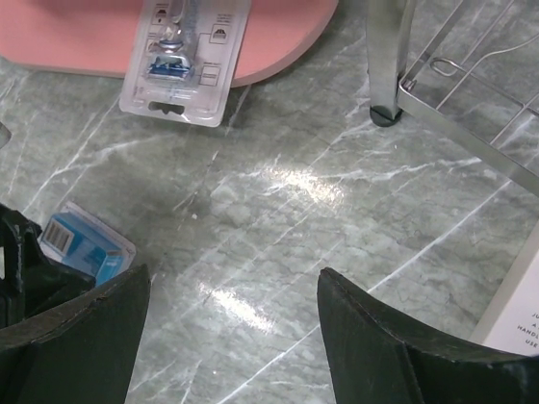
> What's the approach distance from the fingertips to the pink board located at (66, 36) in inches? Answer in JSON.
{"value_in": 11.8}
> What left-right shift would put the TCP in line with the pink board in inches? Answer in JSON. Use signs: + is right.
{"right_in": -6.7}
